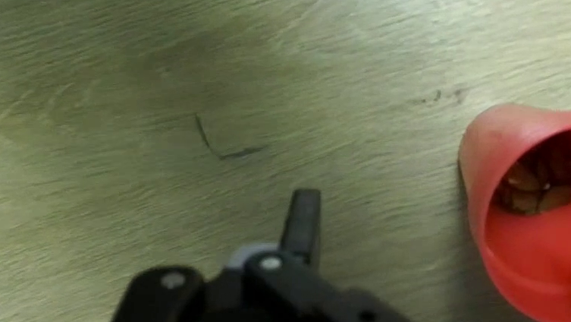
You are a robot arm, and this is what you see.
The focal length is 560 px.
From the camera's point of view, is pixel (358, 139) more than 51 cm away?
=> no
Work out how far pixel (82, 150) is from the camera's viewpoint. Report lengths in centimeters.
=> about 31.0 cm
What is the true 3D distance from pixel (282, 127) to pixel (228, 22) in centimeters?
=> about 5.9 cm
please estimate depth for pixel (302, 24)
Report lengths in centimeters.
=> about 27.7 cm
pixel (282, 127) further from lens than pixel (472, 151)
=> yes
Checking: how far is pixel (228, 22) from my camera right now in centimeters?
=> about 28.3 cm
